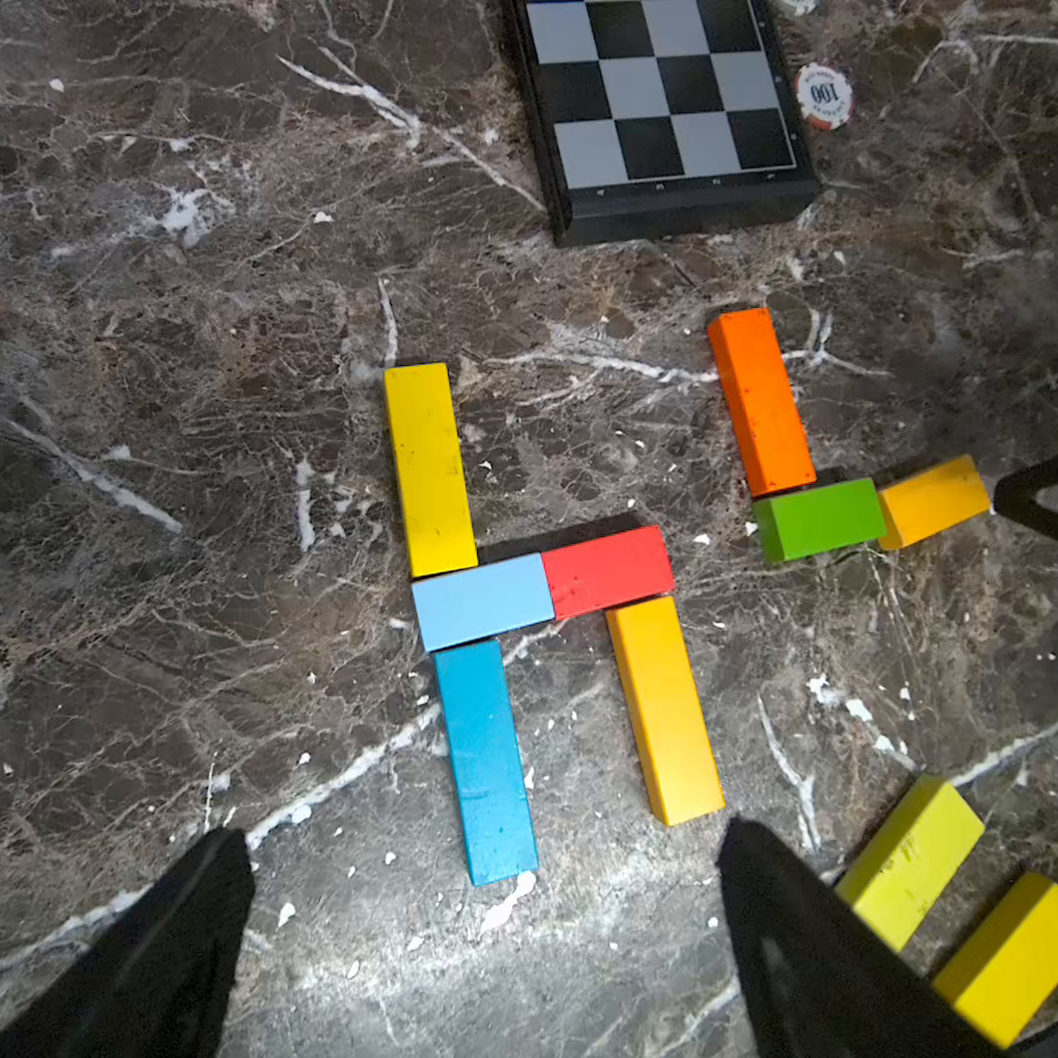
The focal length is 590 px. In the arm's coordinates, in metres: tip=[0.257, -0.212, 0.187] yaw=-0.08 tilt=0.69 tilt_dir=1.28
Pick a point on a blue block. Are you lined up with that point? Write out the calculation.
Blue block: pixel (470, 666)
Going straight down, the gripper lands at: (409, 718)
Error right in the picture ≈ 0.024 m
Error up in the picture ≈ 0.021 m
Picture right, in the arm's axes = (cos(yaw), sin(yaw)) = (cos(-0.08), sin(-0.08)) = (0.997, -0.080)
Picture up, in the arm's axes = (-sin(yaw), cos(yaw)) = (0.080, 0.997)
Move = error right * picture right + error up * picture up = 0.024 * (0.997, -0.080) + 0.021 * (0.080, 0.997) = (0.026, 0.019) m
New position = tip + move = (0.257, -0.212) + (0.026, 0.019) = (0.283, -0.193) m
Distance to move = sqrt(0.026^2 + 0.019^2) = 0.032 m
Lined up (within 0.02 m)? 0.032 >= 0.02, so no
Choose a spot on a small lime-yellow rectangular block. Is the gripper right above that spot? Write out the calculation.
Small lime-yellow rectangular block: pixel (893, 883)
Going straight down, the gripper lands at: (409, 718)
Error right in the picture ≈ 0.221 m
Error up in the picture ≈ -0.072 m
Picture right, in the arm's axes = (cos(yaw), sin(yaw)) = (cos(-0.08), sin(-0.08)) = (0.997, -0.080)
Picture up, in the arm's axes = (-sin(yaw), cos(yaw)) = (0.080, 0.997)
Move = error right * picture right + error up * picture up = 0.221 * (0.997, -0.080) + (-0.072) * (0.080, 0.997) = (0.215, -0.089) m
New position = tip + move = (0.257, -0.212) + (0.215, -0.089) = (0.472, -0.301) m
Distance to move = sqrt(0.215^2 + (-0.089)^2) = 0.233 m
Lined up (within 0.02 m)? 0.233 >= 0.02, so no
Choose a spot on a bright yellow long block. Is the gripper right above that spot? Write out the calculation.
Bright yellow long block: pixel (417, 387)
Going straight down, the gripper lands at: (409, 718)
Error right in the picture ≈ -0.001 m
Error up in the picture ≈ 0.138 m
Picture right, in the arm's axes = (cos(yaw), sin(yaw)) = (cos(-0.08), sin(-0.08)) = (0.997, -0.080)
Picture up, in the arm's axes = (-sin(yaw), cos(yaw)) = (0.080, 0.997)
Move = error right * picture right + error up * picture up = -0.001 * (0.997, -0.080) + 0.138 * (0.080, 0.997) = (0.010, 0.138) m
New position = tip + move = (0.257, -0.212) + (0.010, 0.138) = (0.267, -0.074) m
Distance to move = sqrt(0.010^2 + 0.138^2) = 0.138 m
Lined up (within 0.02 m)? 0.138 >= 0.02, so no
